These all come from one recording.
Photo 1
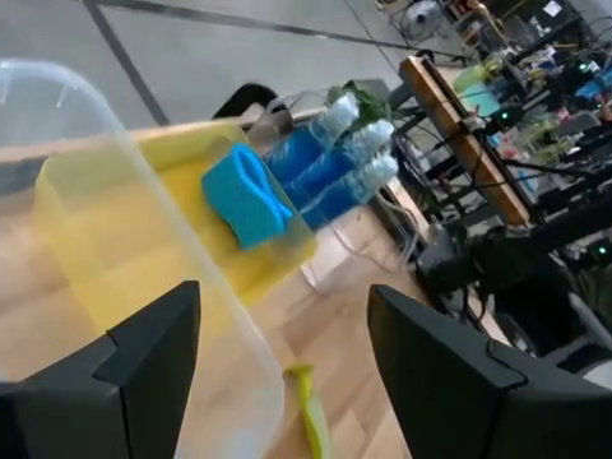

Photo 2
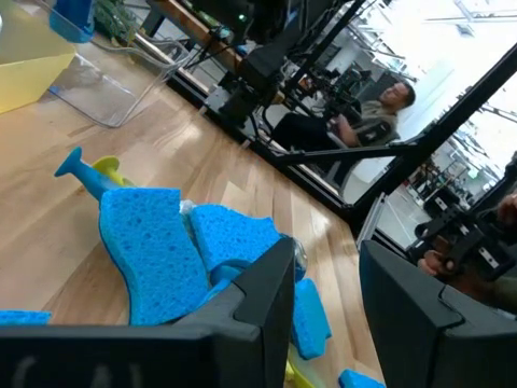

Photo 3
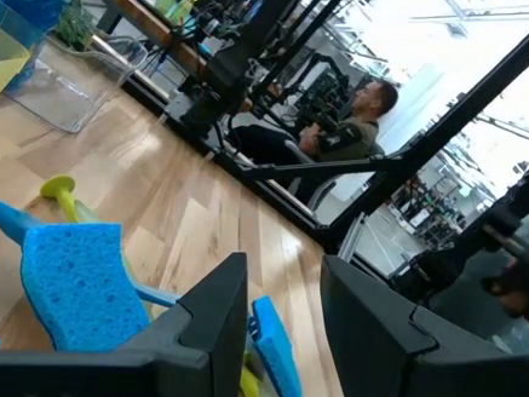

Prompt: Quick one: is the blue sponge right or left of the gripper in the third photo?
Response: Left.

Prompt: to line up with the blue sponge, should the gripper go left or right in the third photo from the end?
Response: Left.

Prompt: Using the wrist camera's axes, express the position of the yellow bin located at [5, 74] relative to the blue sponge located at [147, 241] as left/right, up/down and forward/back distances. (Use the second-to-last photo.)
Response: 5.4 in to the left / 5.4 in up / 1.3 in forward.

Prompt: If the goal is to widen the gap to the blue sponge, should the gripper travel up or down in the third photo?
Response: Up.

